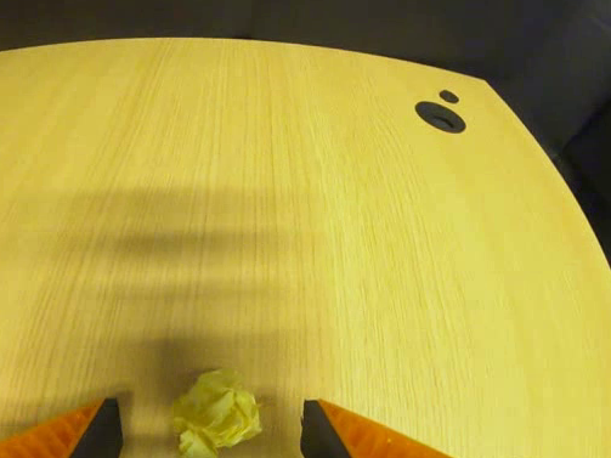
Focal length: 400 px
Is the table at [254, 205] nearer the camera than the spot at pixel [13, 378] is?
Nope

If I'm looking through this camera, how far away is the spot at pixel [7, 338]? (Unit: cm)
14.0 cm

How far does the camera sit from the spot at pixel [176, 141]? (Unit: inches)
10.1 in

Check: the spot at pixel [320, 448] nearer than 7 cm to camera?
Nope

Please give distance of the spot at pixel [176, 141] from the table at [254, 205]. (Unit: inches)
3.4 in

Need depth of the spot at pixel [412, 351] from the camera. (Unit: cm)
18.7 cm

